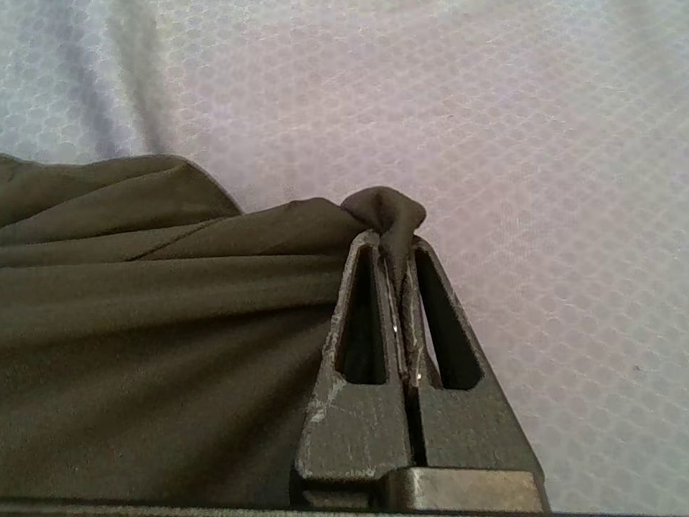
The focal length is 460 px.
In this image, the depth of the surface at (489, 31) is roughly 21.7 centimetres.
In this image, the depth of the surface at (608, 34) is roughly 22.7 centimetres.
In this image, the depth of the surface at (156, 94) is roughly 18.1 centimetres.
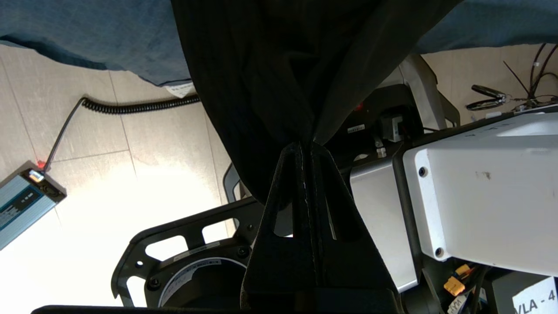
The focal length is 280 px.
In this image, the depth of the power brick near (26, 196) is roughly 65.5 centimetres.
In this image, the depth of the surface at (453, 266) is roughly 30.5 centimetres.
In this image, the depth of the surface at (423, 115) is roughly 62.8 centimetres.
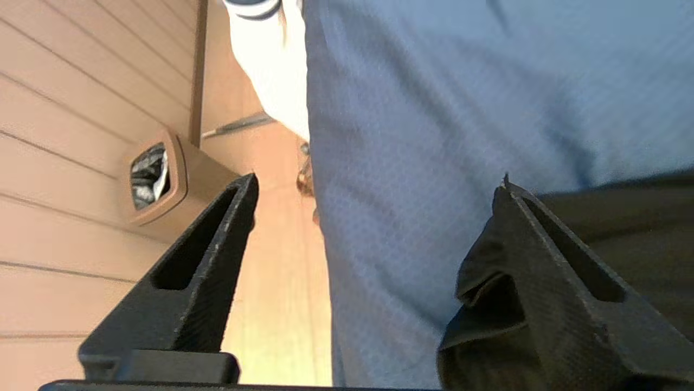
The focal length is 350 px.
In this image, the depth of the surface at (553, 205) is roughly 23.3 centimetres.
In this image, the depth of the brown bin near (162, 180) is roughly 91.3 centimetres.
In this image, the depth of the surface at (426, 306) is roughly 24.4 centimetres.
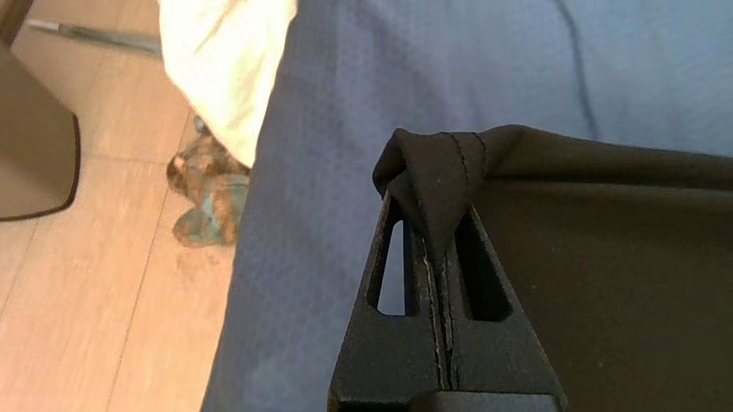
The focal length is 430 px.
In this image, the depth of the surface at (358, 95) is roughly 26.1 centimetres.
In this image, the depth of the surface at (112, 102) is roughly 99.0 centimetres.
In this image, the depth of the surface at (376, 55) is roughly 26.9 centimetres.
